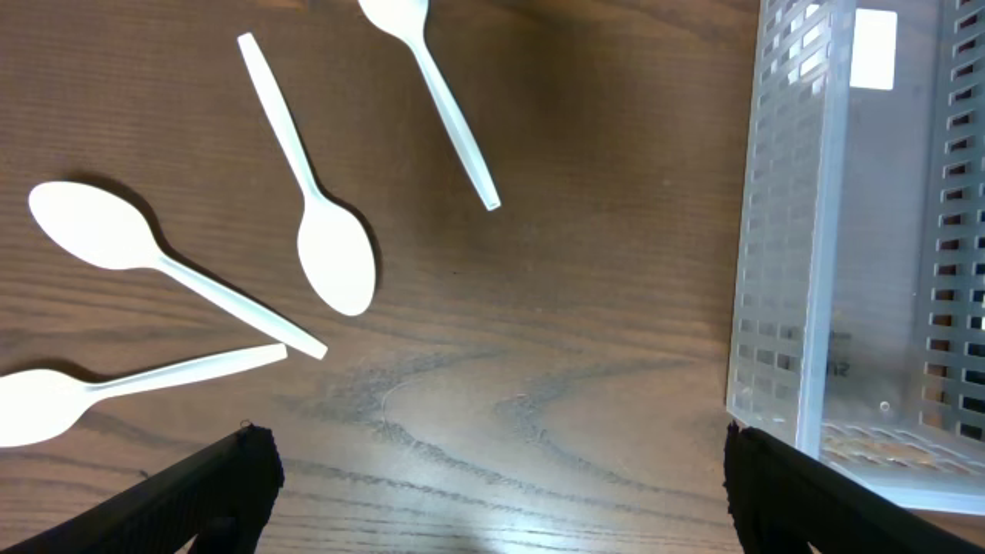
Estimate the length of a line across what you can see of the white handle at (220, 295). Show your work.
Actual span ≈ 10.3 cm
Endpoints: (159, 262), (325, 353)
Span in pixels = sqrt((325 - 159)^2 + (353 - 262)^2) = 189 px
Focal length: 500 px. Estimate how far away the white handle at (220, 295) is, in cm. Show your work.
Depth = focal length * actual span / span in pixels = 500 * 10.3 / 189 = 27.2 cm
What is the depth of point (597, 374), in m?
0.281
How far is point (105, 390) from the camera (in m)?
0.270
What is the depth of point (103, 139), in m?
0.274
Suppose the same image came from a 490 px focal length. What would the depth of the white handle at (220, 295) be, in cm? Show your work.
Depth = focal length * actual span / span in pixels = 490 * 10.3 / 189 = 26.7 cm
